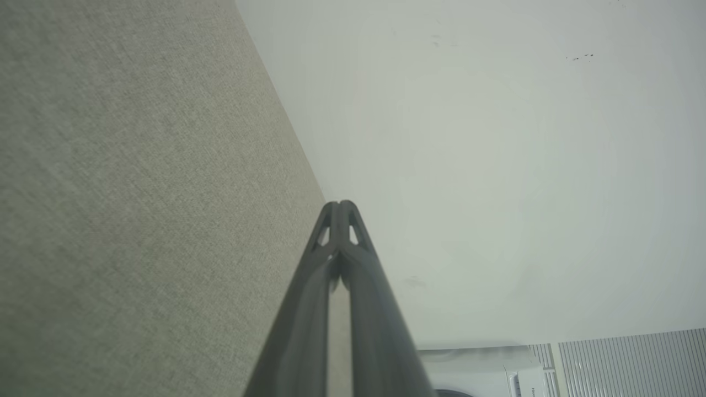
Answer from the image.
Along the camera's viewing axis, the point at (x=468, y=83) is 52.7 cm out.
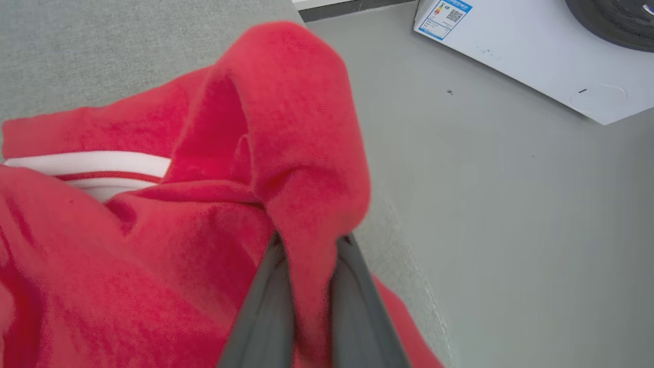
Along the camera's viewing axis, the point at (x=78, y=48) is 17.1 cm out.
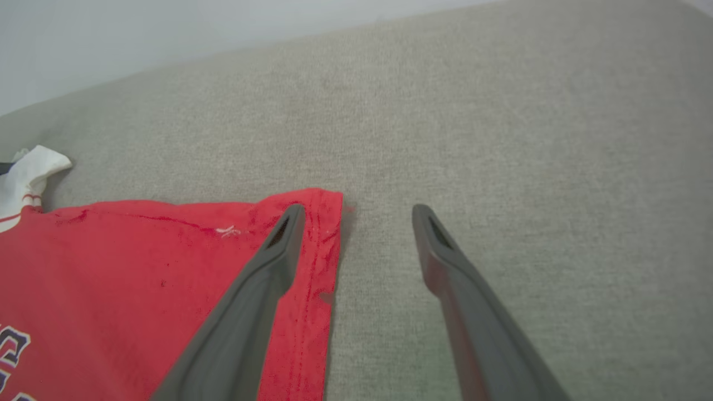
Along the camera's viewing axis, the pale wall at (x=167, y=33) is 46.8 cm out.
